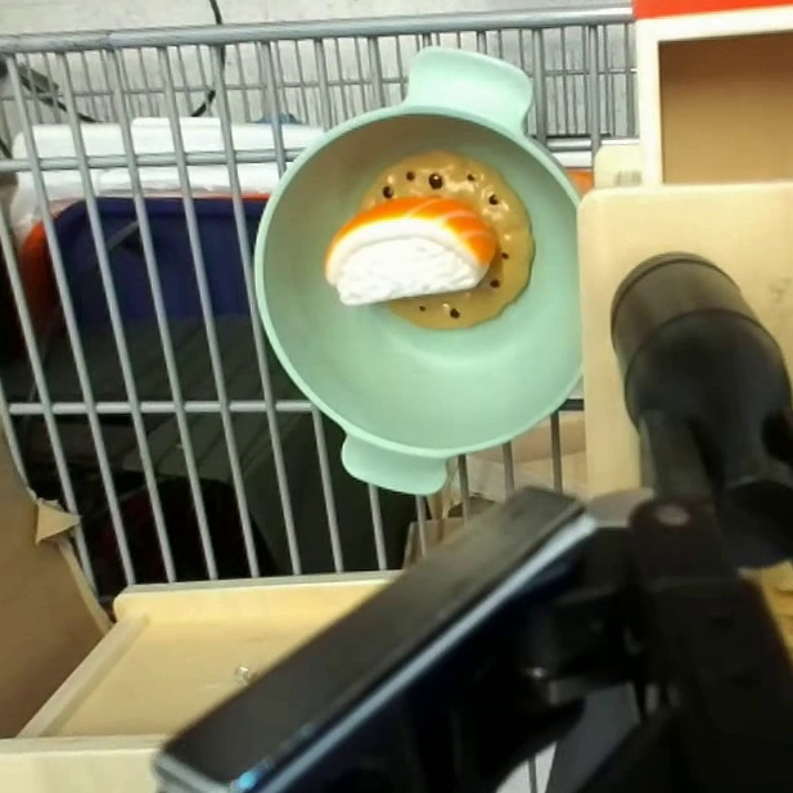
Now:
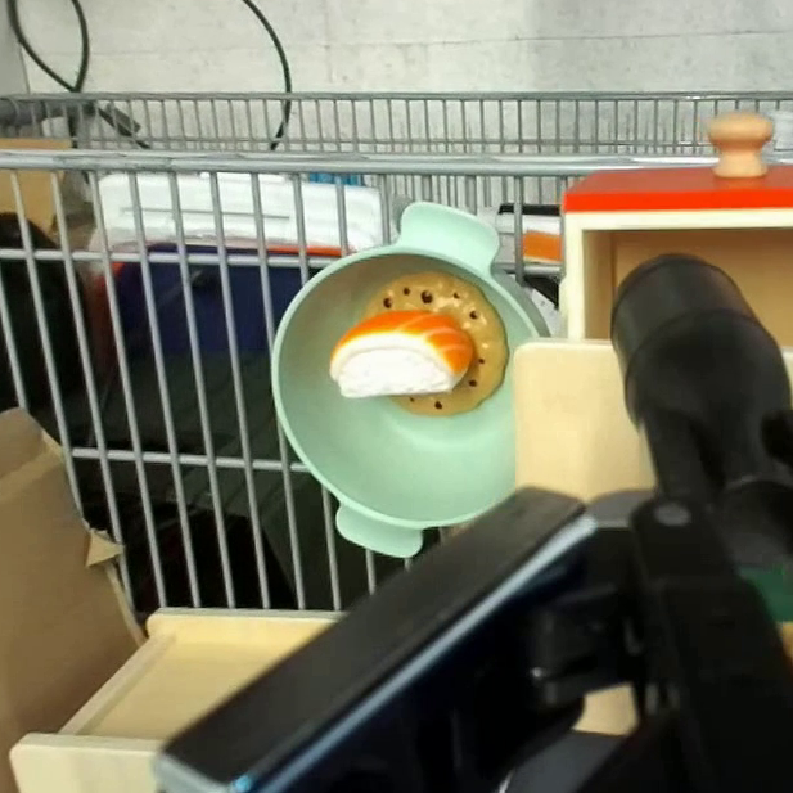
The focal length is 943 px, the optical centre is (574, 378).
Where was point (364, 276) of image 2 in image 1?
[359, 160]
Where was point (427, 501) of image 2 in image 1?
[450, 426]
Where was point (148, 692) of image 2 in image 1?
[121, 682]
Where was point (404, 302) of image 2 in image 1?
[408, 189]
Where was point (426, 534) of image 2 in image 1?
[451, 464]
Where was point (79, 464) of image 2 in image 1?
[18, 423]
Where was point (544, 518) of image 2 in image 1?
on the gripper
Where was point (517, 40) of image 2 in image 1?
out of view
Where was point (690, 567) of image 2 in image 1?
on the gripper
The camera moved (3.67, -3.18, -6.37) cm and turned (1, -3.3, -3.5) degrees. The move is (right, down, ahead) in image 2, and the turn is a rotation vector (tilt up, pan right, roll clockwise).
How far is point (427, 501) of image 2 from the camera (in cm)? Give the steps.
Match in image 1: (450, 426)
Lens distortion: small
With the camera's turn undone = (450, 426) rotated by (-1, 3.3, 3.5) degrees = (502, 436)
Disparity in x = 502 - 427 = 75 px
Pixels from centre = 502 - 574 = -72 px
Depth = (focal length * move right - pixels from centre * move ahead) / disparity = (943 * 3.67 - (-72) * (-6.37)) / 75 = (3460.81 - 458.64) / 75 = 3002.17 / 75 = 40.0 cm
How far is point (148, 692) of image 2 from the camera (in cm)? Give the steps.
Match in image 1: (121, 682)
Lens distortion: small
With the camera's turn undone = (121, 682) rotated by (-1, 3.3, 3.5) degrees = (166, 666)
Disparity in y = 666 - 692 = -26 px
Pixels from centre = 666 - 378 = 288 px
Depth = (focal length * move down - pixels from centre * move ahead) / disparity = (943 * (-3.18) - 288 * (-6.37)) / (-26) = (-2998.74 - (-1834.56)) / (-26) = -1164.18 / (-26) = 44.8 cm
